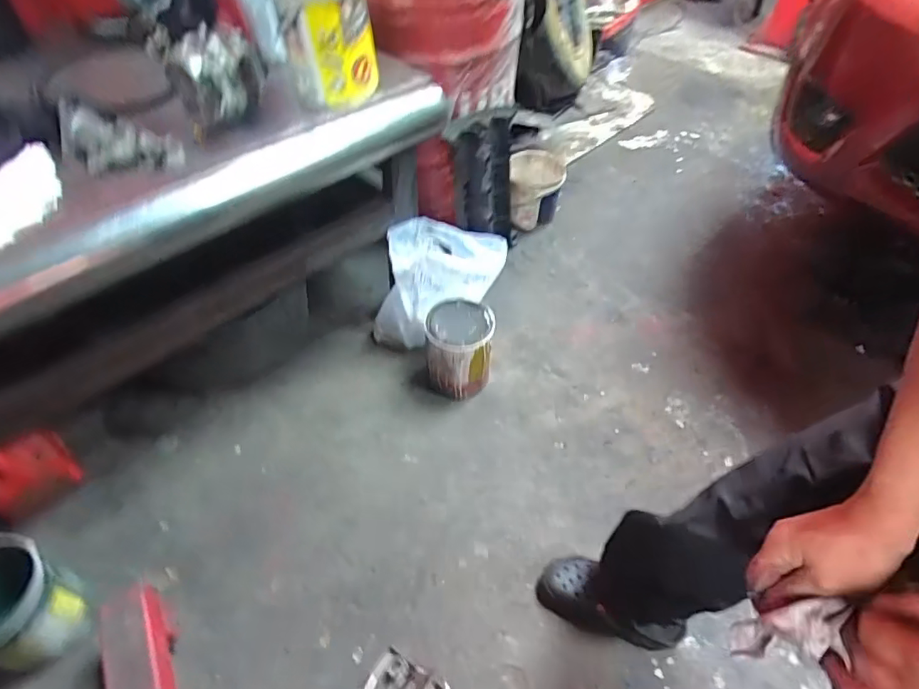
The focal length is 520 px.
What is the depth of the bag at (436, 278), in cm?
136.4
